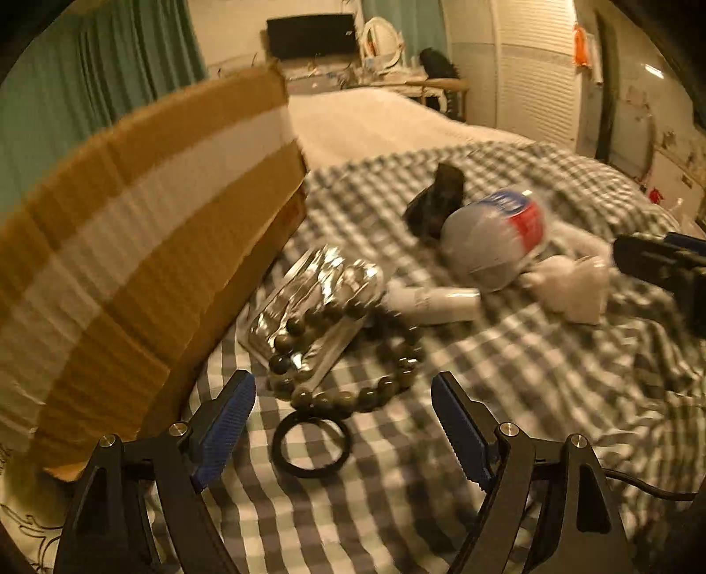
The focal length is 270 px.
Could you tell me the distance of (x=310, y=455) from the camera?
119 millimetres

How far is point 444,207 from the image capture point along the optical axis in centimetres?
19.4

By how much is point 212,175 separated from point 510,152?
31.9 centimetres

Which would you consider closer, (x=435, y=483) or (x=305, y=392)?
(x=435, y=483)

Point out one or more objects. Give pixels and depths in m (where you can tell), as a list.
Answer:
- white tube (435,304): 0.154 m
- black case (437,203): 0.196 m
- silvery packet (309,305): 0.164 m
- black ring (311,449)
- checked cloth (508,398): 0.120 m
- floss-pick jar (490,241): 0.149 m

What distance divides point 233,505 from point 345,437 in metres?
0.071

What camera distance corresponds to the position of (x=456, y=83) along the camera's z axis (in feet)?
3.962

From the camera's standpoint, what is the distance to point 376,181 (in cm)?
26.4

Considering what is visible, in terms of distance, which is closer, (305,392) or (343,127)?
(305,392)

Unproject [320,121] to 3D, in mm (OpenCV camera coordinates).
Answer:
(-38, -296, 376)

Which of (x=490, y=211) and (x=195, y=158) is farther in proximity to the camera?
(x=490, y=211)

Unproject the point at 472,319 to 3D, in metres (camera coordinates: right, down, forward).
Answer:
(0.079, 0.010, 0.154)

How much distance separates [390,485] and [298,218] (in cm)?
21.9

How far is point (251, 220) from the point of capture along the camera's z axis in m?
0.162

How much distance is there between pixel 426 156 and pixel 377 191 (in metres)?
0.097

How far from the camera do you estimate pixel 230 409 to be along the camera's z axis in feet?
0.290

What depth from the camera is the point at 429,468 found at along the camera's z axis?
0.107 m

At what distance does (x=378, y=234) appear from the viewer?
0.223 m
